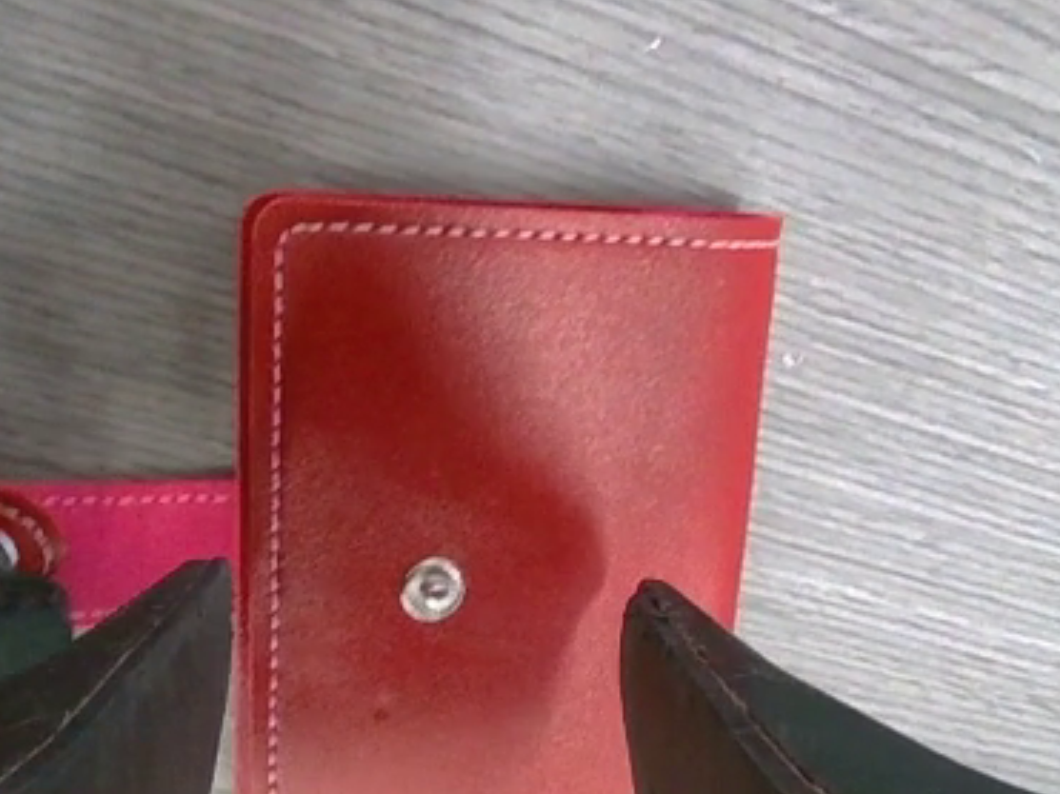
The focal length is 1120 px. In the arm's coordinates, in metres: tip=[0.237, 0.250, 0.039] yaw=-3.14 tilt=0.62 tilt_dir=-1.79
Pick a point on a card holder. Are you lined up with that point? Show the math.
Card holder: at (504, 395)
Where the gripper would land if lowered vertically: (413, 584)
Gap right in the picture: about 0.012 m
Gap up in the picture: about 0.026 m
Picture right, in the arm's axes = (cos(yaw), sin(yaw)) = (cos(-3.14), sin(-3.14)) = (-1.000, -0.002)
Picture up, in the arm's axes = (-sin(yaw), cos(yaw)) = (0.002, -1.000)
Move = gap right * picture right + gap up * picture up = 0.012 * (-1.000, -0.002) + 0.026 * (0.002, -1.000) = (-0.012, -0.026) m
Target = tip + move = (0.237, 0.250) + (-0.012, -0.026) = (0.225, 0.224) m
Length of the move = sqrt((-0.012)^2 + (-0.026)^2) = 0.029 m
Lined up (within 0.02 m)? 0.029 >= 0.02, so no
